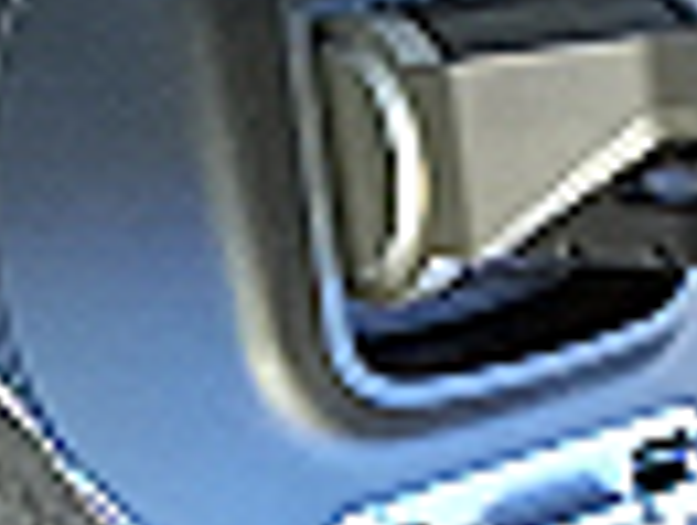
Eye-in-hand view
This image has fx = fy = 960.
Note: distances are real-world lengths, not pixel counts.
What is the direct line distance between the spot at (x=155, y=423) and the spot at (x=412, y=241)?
13.4 cm
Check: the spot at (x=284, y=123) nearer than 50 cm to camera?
Yes
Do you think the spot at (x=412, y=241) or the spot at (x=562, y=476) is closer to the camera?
The spot at (x=412, y=241)
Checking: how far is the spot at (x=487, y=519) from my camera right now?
49.0 cm
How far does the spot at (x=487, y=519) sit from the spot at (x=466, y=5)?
24.4 cm
